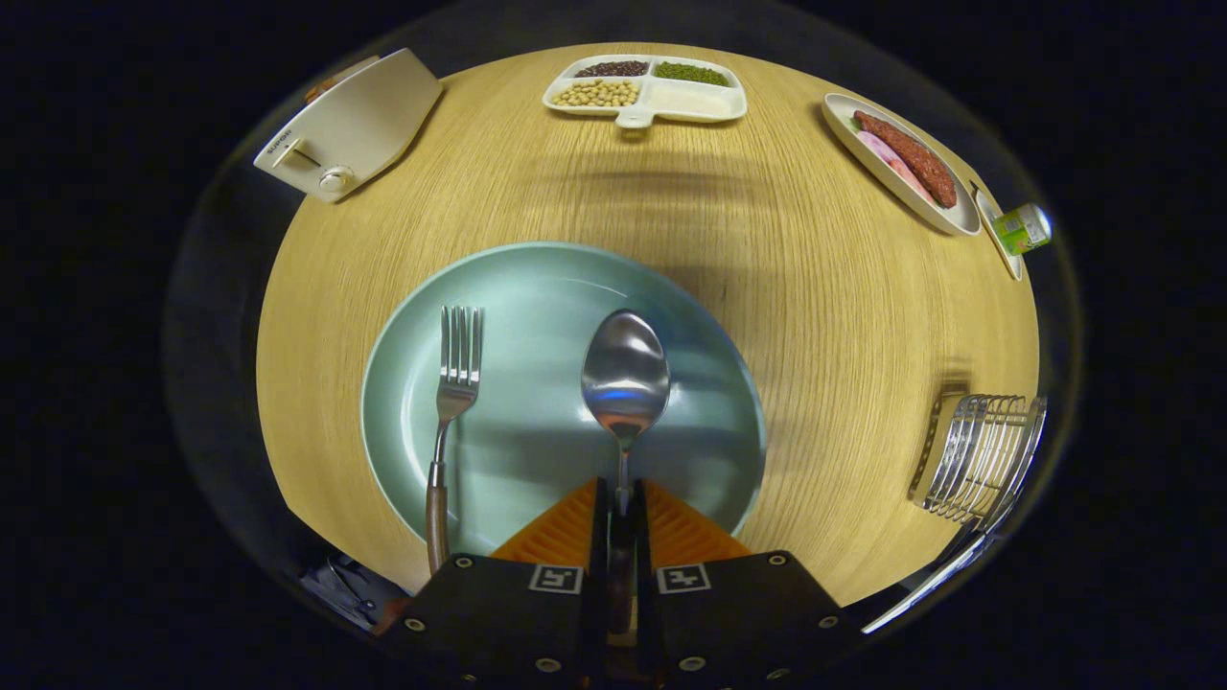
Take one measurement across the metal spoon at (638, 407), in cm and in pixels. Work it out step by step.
Actual size: about 3.5 cm
Opposite edges: (597, 420), (668, 399)
Size in pixels = sqrt((668 - 597)^2 + (420 - 399)^2) = 74 px
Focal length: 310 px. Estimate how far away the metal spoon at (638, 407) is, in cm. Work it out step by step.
Depth = focal length * actual size / size in pixels = 310 * 3.5 / 74 = 14.7 cm
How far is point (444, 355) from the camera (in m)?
0.159
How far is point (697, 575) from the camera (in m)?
0.062
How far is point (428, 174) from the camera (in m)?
0.185
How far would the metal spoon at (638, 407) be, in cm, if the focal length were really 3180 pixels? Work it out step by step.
Depth = focal length * actual size / size in pixels = 3180 * 3.5 / 74 = 150.4 cm
